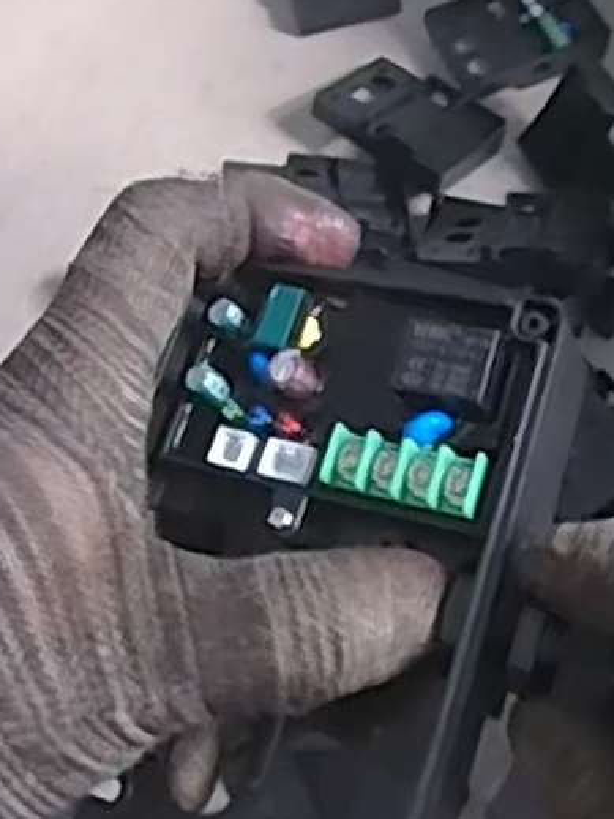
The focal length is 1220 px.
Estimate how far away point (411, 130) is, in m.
0.924
